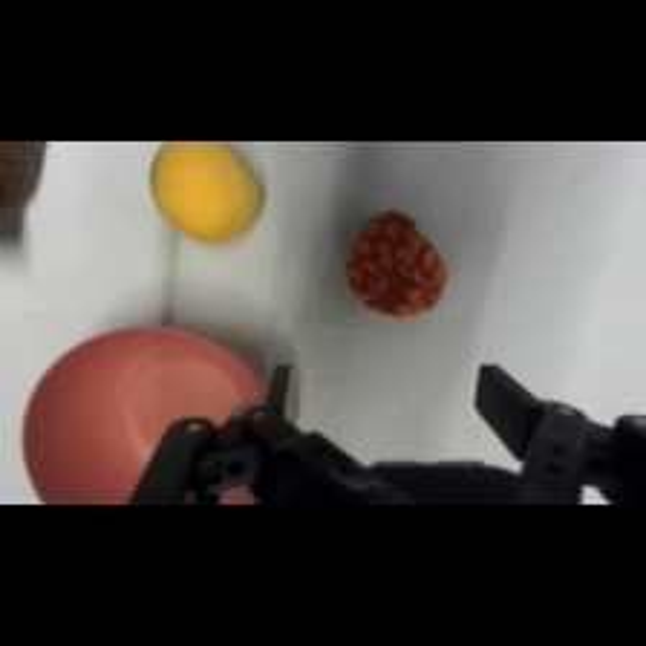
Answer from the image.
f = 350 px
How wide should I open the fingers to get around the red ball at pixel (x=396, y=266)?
5.8 cm

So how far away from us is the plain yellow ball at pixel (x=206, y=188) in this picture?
20.3 cm

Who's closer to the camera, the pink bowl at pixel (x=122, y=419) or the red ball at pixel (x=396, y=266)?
the red ball

